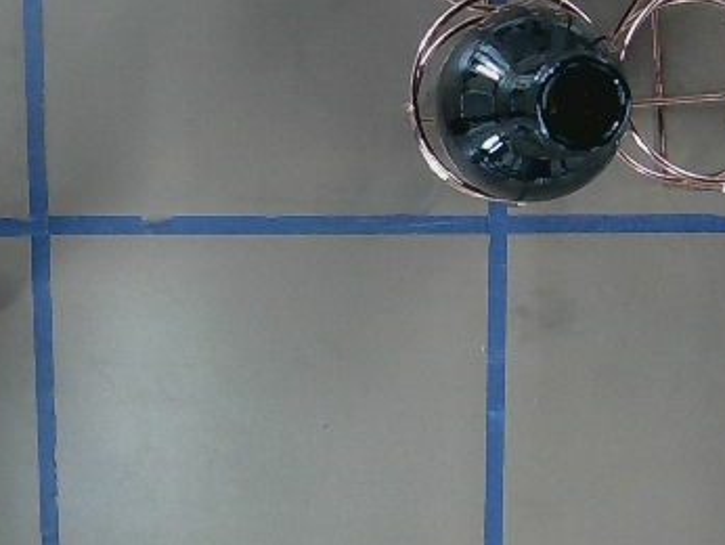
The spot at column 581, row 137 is 0.25 meters above the table.
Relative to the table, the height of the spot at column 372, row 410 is 0.00 meters.
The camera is 0.52 meters above the table.
